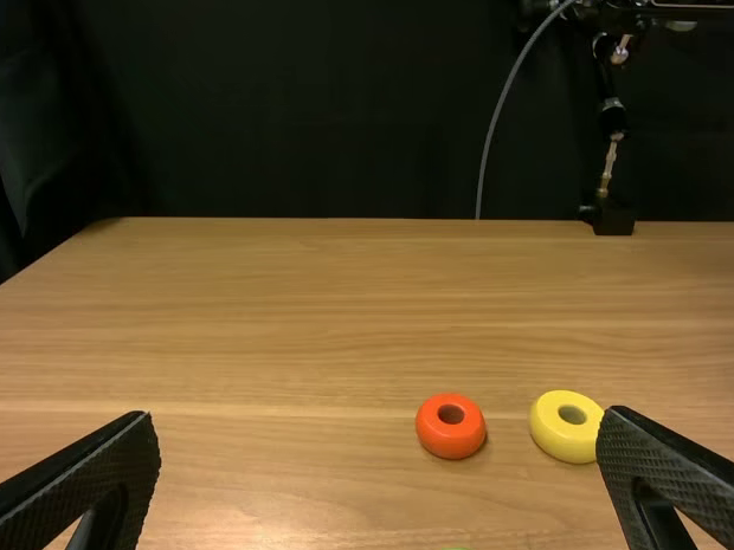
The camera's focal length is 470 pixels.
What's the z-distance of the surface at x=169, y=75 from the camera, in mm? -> 613mm, roughly.
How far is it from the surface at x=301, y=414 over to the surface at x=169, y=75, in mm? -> Approximately 517mm.
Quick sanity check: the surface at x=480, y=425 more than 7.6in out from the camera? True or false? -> True.
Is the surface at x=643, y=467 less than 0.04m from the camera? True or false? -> False.
